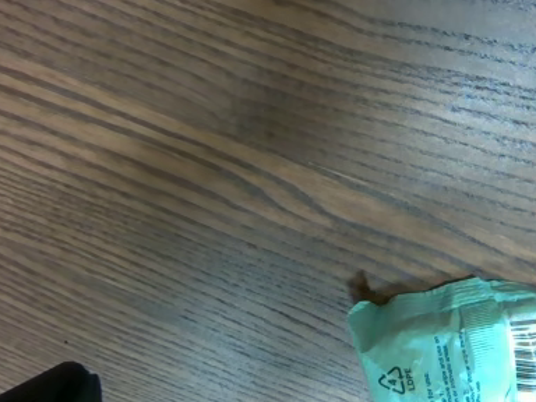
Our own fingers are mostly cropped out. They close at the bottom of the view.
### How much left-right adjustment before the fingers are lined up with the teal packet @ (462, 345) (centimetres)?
5.0 cm to the right

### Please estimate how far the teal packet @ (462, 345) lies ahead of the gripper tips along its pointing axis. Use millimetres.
44 mm

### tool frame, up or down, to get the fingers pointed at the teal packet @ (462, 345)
down

